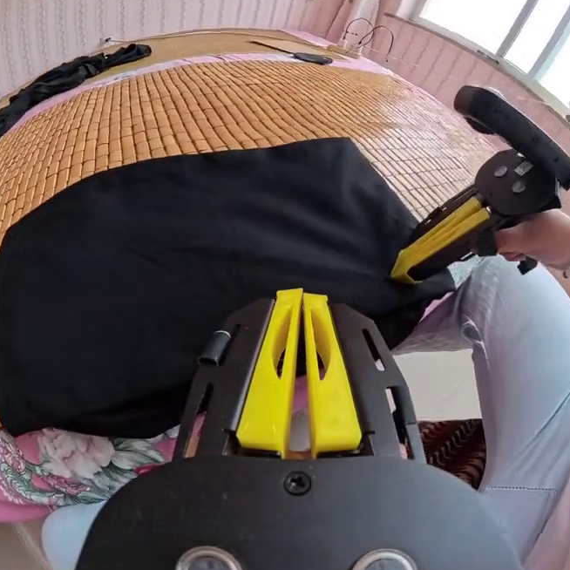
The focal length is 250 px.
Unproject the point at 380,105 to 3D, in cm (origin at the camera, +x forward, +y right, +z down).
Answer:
(65.7, 30.8, -60.8)

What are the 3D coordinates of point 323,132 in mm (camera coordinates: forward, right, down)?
(473, 79, -334)

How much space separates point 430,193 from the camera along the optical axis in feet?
1.429

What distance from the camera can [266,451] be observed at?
0.059 meters

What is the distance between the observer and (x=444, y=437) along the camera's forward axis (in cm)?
33.6

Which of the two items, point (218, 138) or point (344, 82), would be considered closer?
point (218, 138)

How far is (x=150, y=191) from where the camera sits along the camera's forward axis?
26.0cm

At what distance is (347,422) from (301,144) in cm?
40.3

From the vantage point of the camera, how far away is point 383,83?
33.74 inches

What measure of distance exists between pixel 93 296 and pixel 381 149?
0.593 meters

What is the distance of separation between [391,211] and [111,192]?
1.245ft

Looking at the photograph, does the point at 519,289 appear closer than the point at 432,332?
Yes

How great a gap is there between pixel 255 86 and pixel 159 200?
55.7 cm

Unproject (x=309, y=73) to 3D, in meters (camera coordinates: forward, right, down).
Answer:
(0.712, 0.074, -0.790)

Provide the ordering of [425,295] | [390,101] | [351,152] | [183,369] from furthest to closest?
[390,101]
[351,152]
[425,295]
[183,369]

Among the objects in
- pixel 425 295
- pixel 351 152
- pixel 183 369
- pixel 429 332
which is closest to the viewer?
pixel 183 369

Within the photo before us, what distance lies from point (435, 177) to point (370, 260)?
382mm

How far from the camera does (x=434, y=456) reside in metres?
0.298

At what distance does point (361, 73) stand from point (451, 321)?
3.810 ft

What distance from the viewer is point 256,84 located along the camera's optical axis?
57.8cm

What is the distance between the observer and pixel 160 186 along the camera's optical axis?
266 mm

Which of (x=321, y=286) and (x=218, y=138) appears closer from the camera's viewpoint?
(x=321, y=286)

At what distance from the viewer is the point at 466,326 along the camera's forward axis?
380mm
